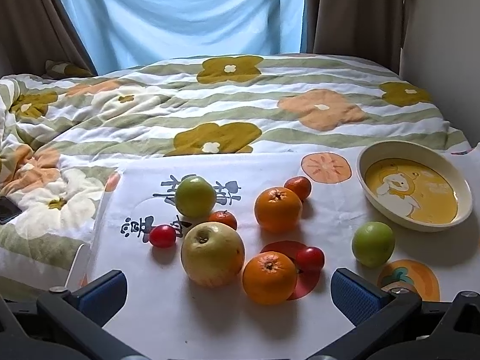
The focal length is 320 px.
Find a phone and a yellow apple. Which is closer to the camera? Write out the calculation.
Phone: pixel (3, 210), depth ≈ 74.8 cm
Yellow apple: pixel (213, 254), depth ≈ 32.4 cm
Depths: 32.4 < 74.8
Closer: yellow apple
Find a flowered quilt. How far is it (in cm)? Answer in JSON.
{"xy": [192, 105], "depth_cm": 108.9}
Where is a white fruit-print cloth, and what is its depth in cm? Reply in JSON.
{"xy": [166, 314], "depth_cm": 33.1}
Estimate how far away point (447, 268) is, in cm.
33.8
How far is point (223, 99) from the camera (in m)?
1.079
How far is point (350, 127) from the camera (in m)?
0.918
